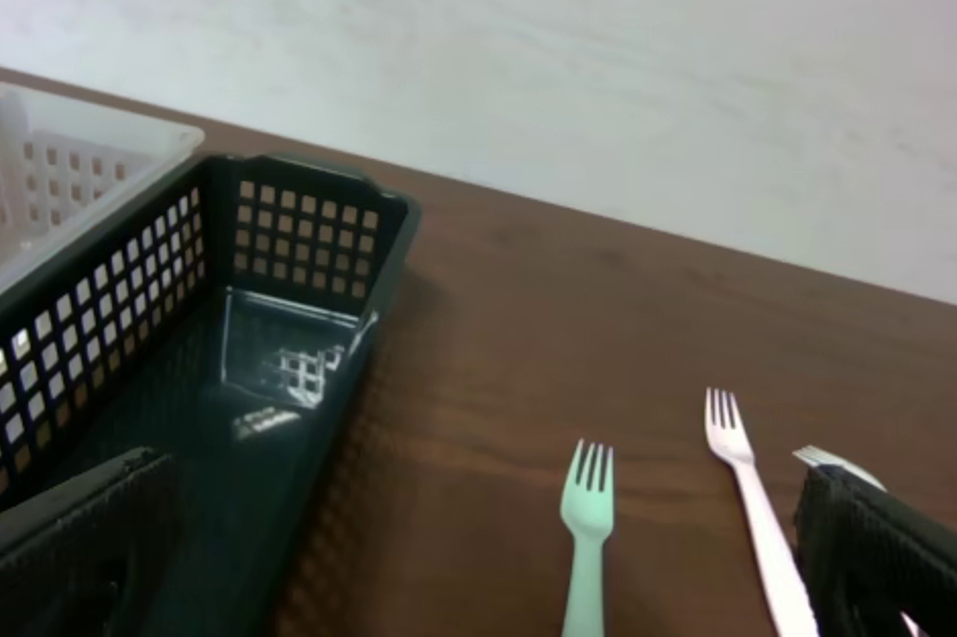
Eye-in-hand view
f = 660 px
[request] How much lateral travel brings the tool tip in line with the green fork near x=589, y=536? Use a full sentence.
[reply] The side-to-side move that centers the gripper on the green fork near x=589, y=536 is 48 millimeters to the right.
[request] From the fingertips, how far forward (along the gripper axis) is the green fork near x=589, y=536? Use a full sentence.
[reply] For the fingertips to be even with the green fork near x=589, y=536, the arm must advance 153 millimeters.
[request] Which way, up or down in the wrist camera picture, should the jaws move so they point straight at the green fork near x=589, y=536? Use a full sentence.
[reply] From the wrist cam's viewpoint, getting the tool on the green fork near x=589, y=536 means going down.
